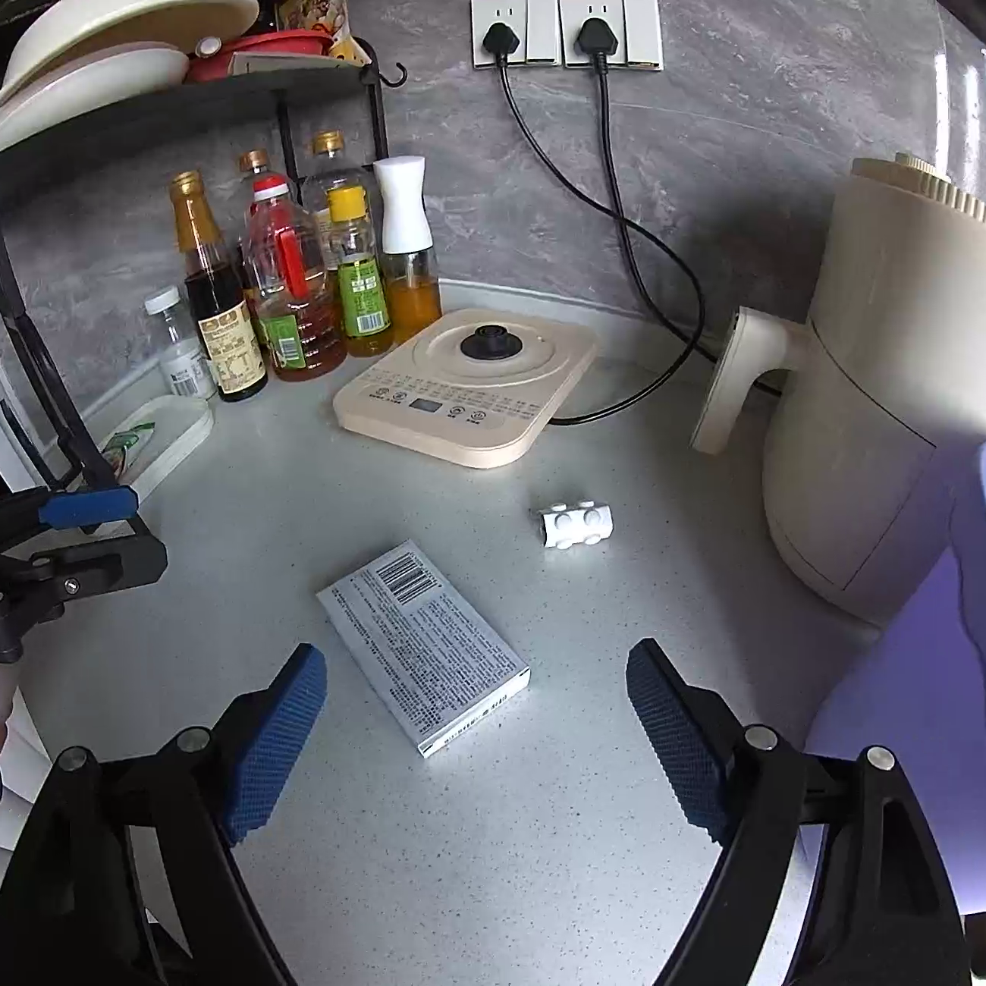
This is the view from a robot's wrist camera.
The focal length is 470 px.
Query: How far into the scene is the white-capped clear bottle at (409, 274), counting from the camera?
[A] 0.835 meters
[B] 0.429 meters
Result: [B] 0.429 meters
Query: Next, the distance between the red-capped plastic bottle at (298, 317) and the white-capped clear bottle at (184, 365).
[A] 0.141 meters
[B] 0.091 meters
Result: [A] 0.141 meters
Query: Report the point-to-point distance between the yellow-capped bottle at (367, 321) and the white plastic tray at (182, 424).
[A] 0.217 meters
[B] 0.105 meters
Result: [A] 0.217 meters
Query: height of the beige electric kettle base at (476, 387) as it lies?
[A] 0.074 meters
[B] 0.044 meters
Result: [B] 0.044 meters
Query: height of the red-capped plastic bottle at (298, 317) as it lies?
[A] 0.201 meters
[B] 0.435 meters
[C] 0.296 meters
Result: [A] 0.201 meters
